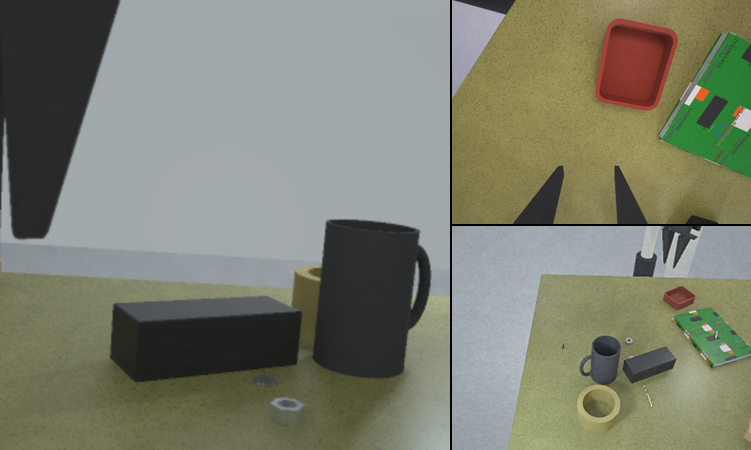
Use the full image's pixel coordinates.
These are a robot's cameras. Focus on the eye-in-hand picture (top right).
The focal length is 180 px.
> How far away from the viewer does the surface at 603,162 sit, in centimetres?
29.0 cm.
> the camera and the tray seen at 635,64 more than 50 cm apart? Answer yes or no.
No.
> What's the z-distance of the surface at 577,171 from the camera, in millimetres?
Maybe 296 mm.
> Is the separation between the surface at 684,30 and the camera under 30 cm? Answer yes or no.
Yes.
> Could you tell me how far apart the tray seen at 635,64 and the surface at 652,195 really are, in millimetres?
Approximately 222 mm.
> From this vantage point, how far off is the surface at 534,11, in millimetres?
I'd say 216 mm.
